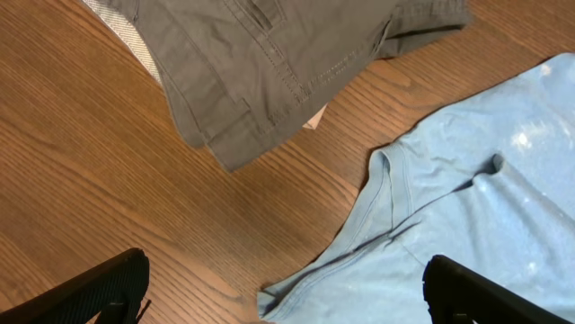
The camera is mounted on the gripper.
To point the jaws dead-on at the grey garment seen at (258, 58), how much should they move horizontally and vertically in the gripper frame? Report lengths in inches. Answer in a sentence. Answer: The sideways and vertical offset from the gripper's axis to the grey garment seen at (258, 58) is 1.0in to the left and 1.7in up.
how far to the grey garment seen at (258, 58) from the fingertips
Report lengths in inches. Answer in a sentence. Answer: The straight-line distance between the gripper tips and the grey garment seen at (258, 58) is 7.4in.
